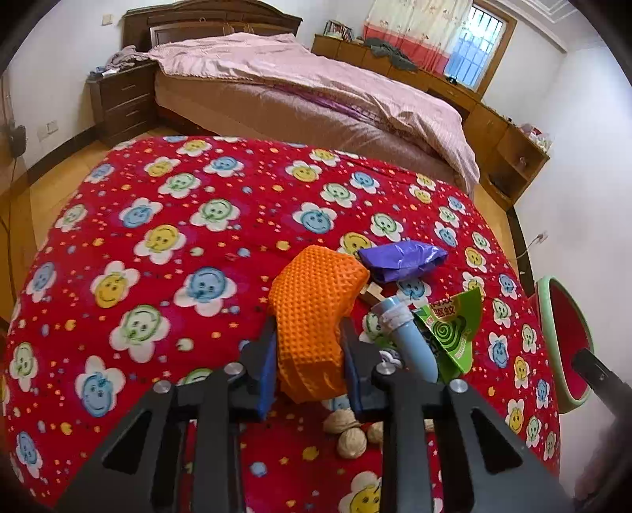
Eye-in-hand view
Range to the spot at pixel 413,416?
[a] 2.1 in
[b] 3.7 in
a
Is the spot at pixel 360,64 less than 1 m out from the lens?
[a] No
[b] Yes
a
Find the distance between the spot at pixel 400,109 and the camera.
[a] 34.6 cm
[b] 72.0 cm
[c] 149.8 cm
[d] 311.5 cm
b
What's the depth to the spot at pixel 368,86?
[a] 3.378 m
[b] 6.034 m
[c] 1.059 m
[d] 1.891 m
c
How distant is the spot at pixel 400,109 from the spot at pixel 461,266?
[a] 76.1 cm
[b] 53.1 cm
a
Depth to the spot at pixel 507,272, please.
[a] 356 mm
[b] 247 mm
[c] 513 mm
b
